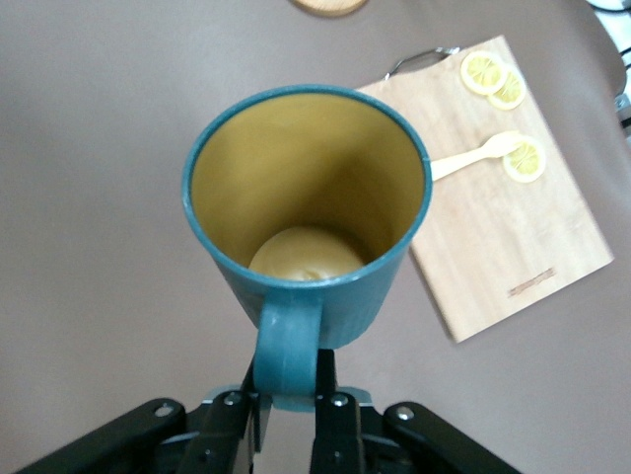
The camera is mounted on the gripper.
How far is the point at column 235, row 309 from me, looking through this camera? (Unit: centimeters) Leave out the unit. 43.3
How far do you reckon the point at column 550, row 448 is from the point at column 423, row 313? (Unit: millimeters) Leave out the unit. 228
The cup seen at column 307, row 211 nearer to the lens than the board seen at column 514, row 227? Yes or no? yes
